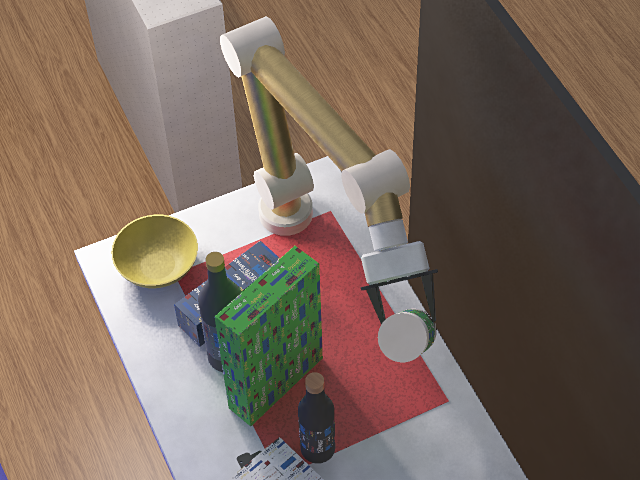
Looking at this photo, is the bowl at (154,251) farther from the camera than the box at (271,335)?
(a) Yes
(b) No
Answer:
(a)
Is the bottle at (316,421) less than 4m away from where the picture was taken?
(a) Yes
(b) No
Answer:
(a)
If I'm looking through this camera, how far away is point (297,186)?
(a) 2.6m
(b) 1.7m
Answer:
(a)
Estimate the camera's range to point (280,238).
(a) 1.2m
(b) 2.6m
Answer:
(b)
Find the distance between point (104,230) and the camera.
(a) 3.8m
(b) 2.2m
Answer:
(a)
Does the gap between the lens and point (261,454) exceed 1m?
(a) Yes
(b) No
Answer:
(a)
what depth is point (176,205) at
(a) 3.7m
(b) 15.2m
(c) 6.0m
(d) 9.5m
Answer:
(a)
